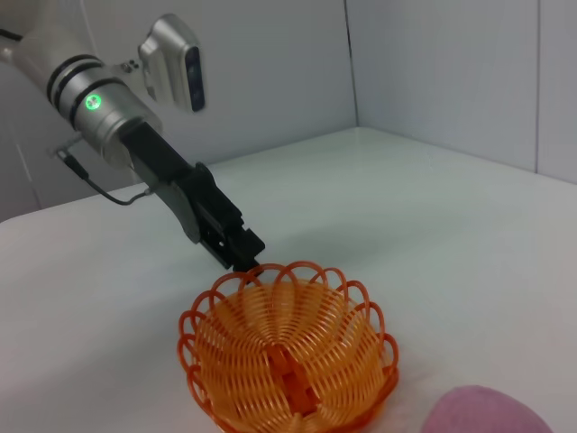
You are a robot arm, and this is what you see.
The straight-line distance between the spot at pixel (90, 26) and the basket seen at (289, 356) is 60.3 centimetres.
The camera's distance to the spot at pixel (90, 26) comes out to 76.3 centimetres.
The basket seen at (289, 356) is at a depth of 36.5 centimetres.
